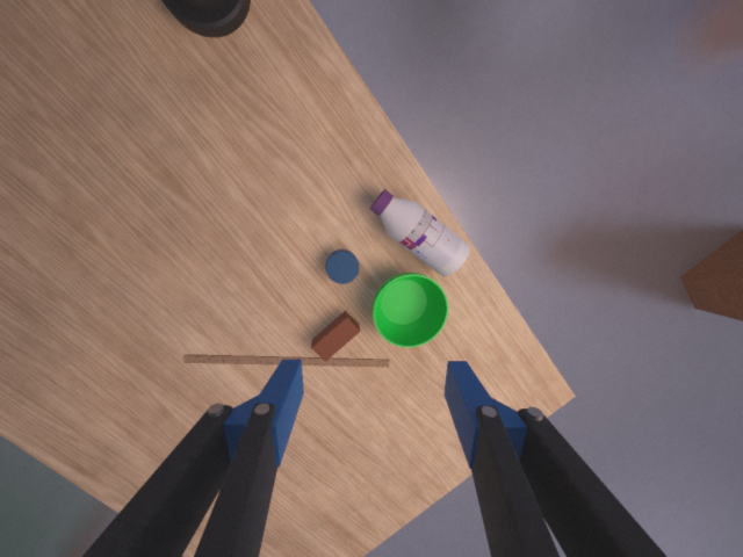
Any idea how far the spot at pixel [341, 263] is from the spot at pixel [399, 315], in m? 0.113
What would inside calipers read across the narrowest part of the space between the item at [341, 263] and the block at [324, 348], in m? 0.042
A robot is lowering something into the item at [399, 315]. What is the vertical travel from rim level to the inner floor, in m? 0.040
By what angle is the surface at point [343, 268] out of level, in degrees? 0
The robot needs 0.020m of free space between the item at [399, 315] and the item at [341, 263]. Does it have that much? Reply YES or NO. YES
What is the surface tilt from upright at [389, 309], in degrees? 89
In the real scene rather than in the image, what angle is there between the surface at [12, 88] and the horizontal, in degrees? 0
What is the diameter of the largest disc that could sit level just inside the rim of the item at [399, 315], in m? 0.093
